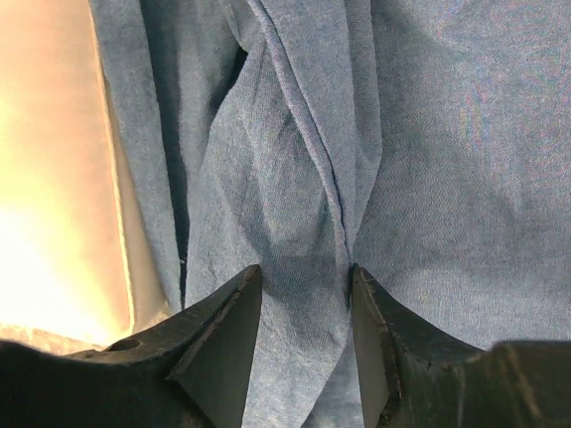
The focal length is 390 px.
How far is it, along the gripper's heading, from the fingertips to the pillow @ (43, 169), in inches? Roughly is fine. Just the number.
2
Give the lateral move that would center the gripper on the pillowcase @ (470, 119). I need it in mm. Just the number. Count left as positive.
-66
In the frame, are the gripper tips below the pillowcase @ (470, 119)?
yes
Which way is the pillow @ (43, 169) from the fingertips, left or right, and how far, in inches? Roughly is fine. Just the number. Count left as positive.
5
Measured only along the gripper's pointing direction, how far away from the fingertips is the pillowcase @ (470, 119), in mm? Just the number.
53
